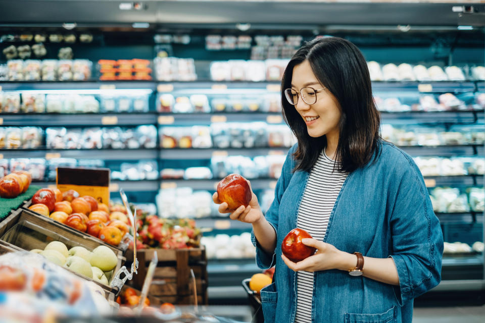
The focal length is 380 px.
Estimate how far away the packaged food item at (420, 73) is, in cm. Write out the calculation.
Endpoints: (414, 66), (430, 80)
True size ≈ 23.7 cm
Apparent size = √((430 - 414)² + (80 - 66)²) = 21 px
Distance from the camera = focal length · true size / apparent size = 380 · 23.7 / 21 = 428.9 cm
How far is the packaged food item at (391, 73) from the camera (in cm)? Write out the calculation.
Endpoints: (382, 71), (399, 71)
True size ≈ 18.3 cm
Apparent size = 399 - 382 = 17 px
Distance from the camera = focal length · true size / apparent size = 380 · 18.3 / 17 = 409.1 cm
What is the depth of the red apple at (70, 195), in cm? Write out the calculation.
Endpoints: (62, 195), (79, 195)
True size ≈ 9.3 cm
Apparent size = 79 - 62 = 17 px
Distance from the camera = focal length · true size / apparent size = 380 · 9.3 / 17 = 207.9 cm
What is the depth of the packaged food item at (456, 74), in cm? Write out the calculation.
Endpoints: (445, 73), (463, 73)
True size ≈ 19.2 cm
Apparent size = 463 - 445 = 18 px
Distance from the camera = focal length · true size / apparent size = 380 · 19.2 / 18 = 405.3 cm
